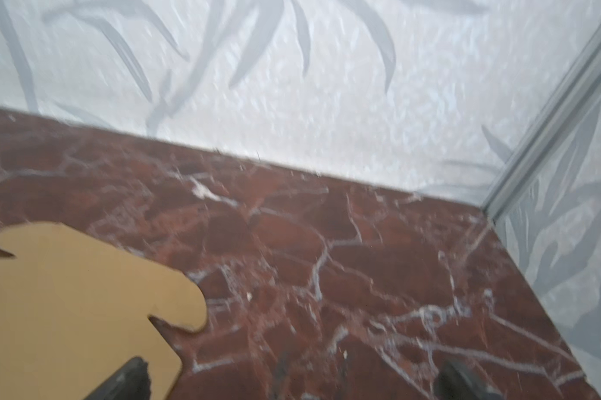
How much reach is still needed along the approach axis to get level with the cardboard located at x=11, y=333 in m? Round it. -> 0.10
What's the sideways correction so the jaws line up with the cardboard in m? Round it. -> left 0.22
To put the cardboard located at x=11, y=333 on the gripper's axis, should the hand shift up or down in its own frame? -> down
